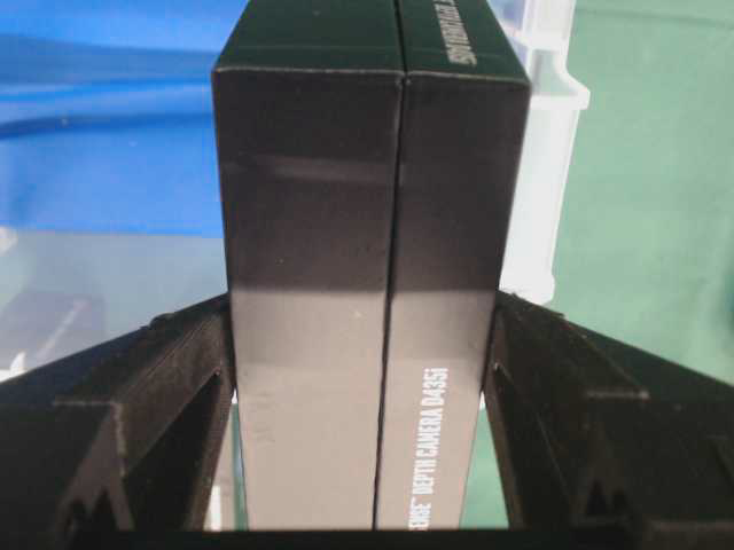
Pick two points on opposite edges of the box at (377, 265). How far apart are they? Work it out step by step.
True size ≈ 5.1 cm
Edge pixels: (227, 265), (501, 265)
Apparent size = 501 - 227 = 274 px
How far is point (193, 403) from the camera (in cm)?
13.2
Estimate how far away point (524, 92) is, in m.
0.119
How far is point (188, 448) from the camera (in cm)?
12.9
